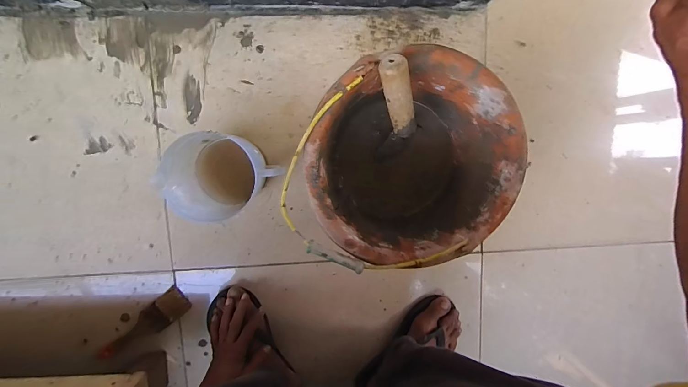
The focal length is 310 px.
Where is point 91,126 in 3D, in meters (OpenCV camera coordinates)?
(-0.425, -0.113, 0.530)

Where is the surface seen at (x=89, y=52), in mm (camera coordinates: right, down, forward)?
(-423, -234, 522)

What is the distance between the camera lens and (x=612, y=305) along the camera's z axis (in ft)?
2.161

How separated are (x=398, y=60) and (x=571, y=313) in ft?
2.156

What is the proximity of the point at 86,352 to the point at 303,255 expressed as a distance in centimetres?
45.8

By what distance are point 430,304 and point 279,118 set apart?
460mm

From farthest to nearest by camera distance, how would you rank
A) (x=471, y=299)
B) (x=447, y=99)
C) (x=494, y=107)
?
(x=471, y=299) > (x=447, y=99) > (x=494, y=107)

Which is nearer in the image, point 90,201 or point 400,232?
point 400,232

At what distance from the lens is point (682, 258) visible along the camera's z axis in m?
0.287

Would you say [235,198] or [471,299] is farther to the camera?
[471,299]

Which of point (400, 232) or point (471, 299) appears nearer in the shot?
point (400, 232)

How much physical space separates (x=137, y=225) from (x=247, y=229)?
191mm

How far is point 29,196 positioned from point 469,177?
2.403ft

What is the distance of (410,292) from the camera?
0.621 meters

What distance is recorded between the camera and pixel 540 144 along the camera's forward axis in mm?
605

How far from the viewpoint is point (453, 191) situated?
523 mm

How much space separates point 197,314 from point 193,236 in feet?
0.502

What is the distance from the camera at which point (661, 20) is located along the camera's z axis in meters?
0.287

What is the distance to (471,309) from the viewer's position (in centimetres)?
64.0

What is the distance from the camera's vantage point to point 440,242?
440 mm

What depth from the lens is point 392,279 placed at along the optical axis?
24.21 inches

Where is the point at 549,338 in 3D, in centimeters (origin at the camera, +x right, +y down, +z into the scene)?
(43.8, 30.9, 67.0)

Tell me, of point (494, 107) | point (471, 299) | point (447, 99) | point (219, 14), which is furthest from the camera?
point (471, 299)
